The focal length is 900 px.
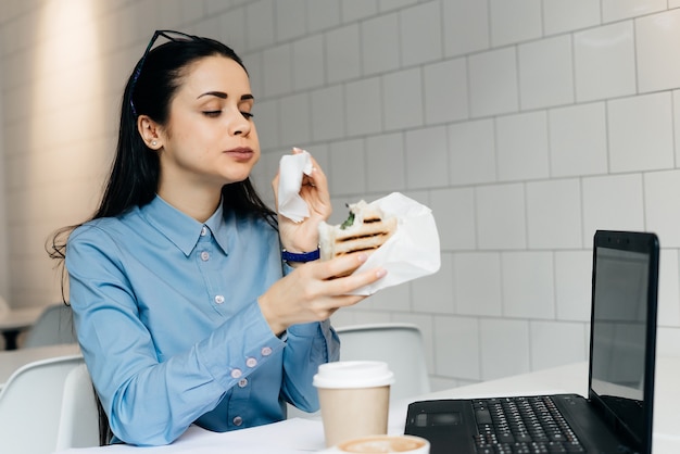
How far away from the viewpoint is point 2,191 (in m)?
4.84

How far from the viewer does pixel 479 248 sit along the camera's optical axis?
7.58 ft

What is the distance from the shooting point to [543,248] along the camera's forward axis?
2.15m

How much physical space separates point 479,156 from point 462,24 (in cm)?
34

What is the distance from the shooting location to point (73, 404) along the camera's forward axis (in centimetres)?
145

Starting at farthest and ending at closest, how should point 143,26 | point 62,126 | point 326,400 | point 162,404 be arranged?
point 62,126, point 143,26, point 162,404, point 326,400

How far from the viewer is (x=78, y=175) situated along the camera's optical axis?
13.6 ft

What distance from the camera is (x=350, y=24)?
8.75ft

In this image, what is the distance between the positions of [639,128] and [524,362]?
645mm

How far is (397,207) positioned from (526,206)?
3.74ft

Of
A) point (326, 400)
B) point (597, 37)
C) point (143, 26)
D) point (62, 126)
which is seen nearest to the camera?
point (326, 400)

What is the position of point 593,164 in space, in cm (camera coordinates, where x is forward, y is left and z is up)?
(203, -57, 14)

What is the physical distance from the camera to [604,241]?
3.82ft

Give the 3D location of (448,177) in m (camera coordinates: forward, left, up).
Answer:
(2.39, -0.29, 0.13)

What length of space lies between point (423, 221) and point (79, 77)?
3.37 meters

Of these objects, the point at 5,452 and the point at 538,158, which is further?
the point at 538,158

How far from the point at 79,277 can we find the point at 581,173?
3.82 ft

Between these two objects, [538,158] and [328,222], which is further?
[328,222]

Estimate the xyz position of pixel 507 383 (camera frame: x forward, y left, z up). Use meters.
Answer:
(1.54, -0.29, -0.27)

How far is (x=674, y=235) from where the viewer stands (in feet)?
6.15

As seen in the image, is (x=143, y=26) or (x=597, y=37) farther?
(x=143, y=26)

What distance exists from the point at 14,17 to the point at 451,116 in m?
3.18

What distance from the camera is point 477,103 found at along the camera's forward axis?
2295mm
